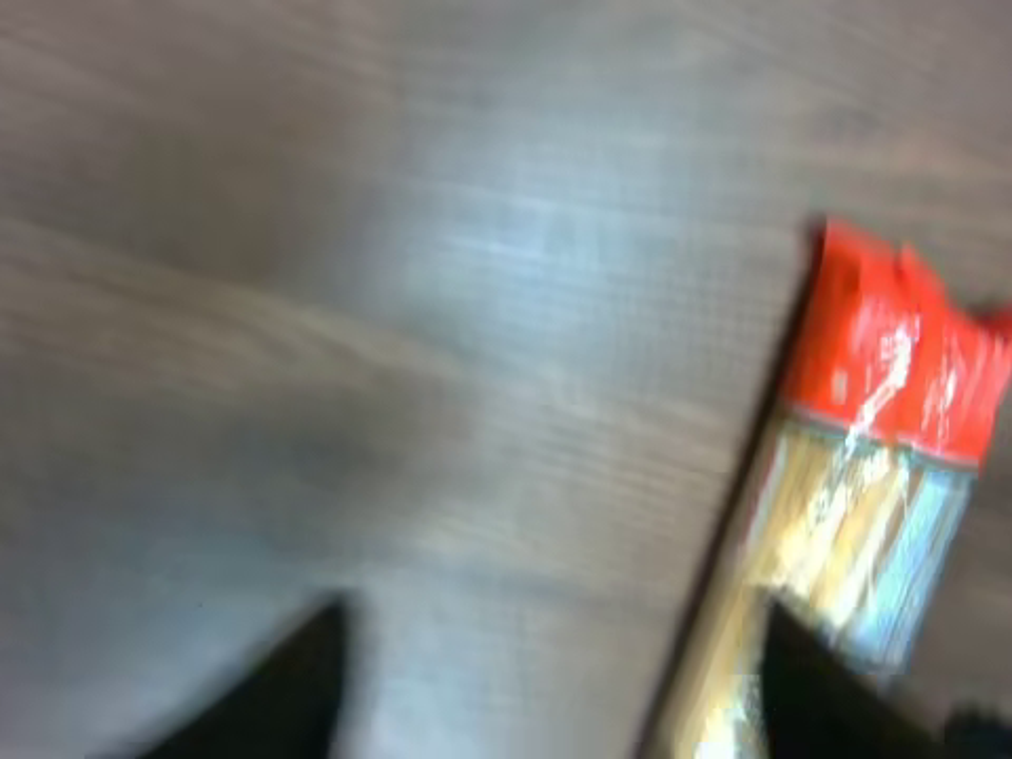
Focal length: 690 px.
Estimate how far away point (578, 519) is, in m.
0.247
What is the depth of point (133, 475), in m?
0.209
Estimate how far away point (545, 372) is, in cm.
23.4
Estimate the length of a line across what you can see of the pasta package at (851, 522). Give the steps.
Physical size ≈ 7.8 cm
Edge pixels: (747, 487), (944, 554)
Size in the image = sqrt((944 - 747)^2 + (554 - 487)^2) = 208 px
